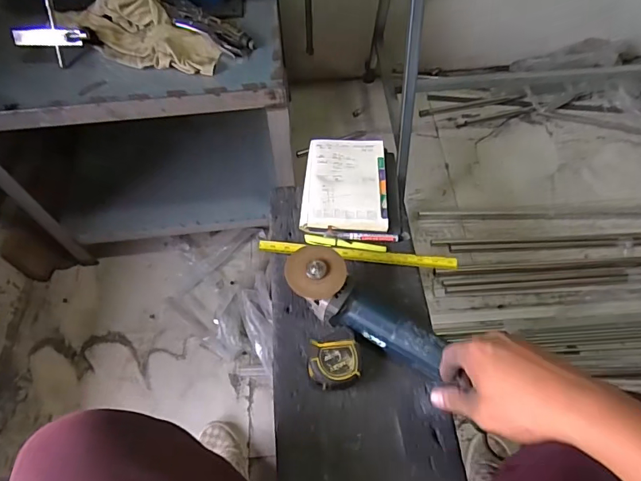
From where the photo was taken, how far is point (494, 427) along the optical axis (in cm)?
38.6

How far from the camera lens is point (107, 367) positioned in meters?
1.07

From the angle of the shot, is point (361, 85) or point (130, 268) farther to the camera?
point (361, 85)

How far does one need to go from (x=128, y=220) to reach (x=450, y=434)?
90.4 centimetres

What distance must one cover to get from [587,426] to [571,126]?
131.4 centimetres

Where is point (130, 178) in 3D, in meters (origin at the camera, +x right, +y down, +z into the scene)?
(-0.548, -0.178, 1.254)

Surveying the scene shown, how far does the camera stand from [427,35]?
1.48m

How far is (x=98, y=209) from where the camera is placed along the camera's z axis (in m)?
1.17

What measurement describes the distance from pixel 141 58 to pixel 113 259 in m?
0.63

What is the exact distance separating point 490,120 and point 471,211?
0.36 metres

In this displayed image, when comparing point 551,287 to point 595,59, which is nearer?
point 551,287

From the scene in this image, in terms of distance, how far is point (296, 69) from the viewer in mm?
1455

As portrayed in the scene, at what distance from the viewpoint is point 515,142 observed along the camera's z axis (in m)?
1.37

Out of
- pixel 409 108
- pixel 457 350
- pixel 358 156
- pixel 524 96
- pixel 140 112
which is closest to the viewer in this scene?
pixel 457 350

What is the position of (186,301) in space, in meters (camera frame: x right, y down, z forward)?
(-0.348, 0.157, 1.131)

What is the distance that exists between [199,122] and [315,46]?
48.5 cm

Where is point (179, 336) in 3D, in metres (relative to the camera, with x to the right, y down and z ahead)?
(-0.352, 0.241, 1.089)

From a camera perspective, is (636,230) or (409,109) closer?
(409,109)

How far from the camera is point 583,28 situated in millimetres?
1344

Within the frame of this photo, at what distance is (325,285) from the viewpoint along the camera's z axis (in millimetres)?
625

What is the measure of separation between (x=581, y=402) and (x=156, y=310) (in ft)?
3.29

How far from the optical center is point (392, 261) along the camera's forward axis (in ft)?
2.42

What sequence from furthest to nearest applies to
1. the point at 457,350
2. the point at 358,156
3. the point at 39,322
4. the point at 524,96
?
the point at 524,96 → the point at 39,322 → the point at 358,156 → the point at 457,350
